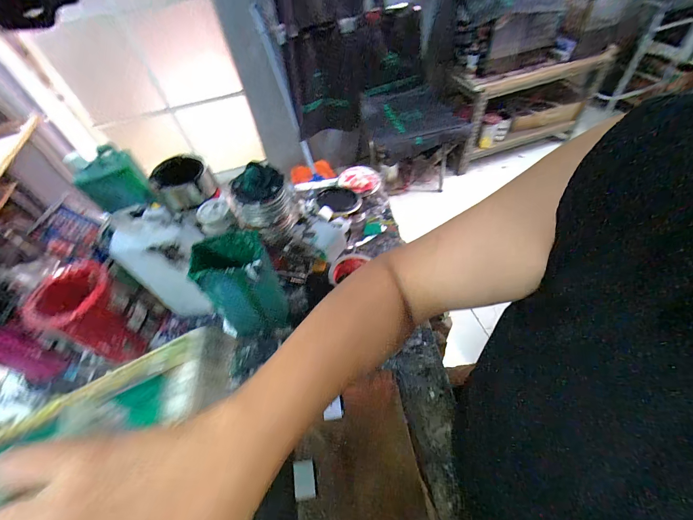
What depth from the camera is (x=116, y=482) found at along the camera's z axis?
0.150 m

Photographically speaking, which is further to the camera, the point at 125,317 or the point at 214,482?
the point at 125,317

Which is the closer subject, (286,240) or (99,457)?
(99,457)

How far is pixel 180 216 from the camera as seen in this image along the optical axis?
44.2cm

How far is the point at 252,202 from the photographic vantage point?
1.814 feet

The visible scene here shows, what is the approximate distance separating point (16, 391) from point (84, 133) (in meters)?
1.750

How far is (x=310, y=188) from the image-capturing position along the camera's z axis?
0.791 m

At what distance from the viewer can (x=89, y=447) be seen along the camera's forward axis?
0.522 feet

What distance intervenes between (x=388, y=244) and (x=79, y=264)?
1.742 feet

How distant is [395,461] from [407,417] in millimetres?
59

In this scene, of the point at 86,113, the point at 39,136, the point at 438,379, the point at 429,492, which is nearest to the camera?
the point at 429,492

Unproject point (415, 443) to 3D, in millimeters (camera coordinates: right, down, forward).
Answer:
(97, 260, 435)

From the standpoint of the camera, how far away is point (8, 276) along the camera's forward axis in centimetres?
128.0

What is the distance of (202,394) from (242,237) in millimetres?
256

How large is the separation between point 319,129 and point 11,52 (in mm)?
1340

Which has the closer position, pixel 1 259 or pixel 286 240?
pixel 286 240

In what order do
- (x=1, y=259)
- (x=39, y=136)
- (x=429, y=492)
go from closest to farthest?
(x=429, y=492)
(x=1, y=259)
(x=39, y=136)

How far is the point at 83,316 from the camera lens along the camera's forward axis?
1.472 feet

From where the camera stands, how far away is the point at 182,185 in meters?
0.586

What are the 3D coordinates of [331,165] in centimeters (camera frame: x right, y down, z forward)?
(-10.2, -63.2, 203.2)

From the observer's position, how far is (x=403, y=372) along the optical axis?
489mm

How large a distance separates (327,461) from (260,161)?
200.6cm

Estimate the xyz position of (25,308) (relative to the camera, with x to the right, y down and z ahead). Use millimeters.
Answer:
(-452, 68, 432)
